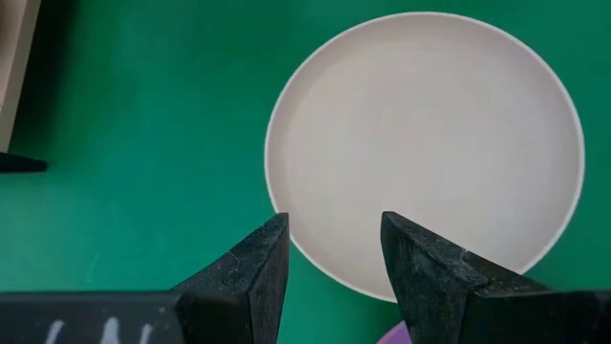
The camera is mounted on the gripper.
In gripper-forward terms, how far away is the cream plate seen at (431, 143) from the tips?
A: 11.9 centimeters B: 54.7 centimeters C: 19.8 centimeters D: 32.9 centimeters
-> A
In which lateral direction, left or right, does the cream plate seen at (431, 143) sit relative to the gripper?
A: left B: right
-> B
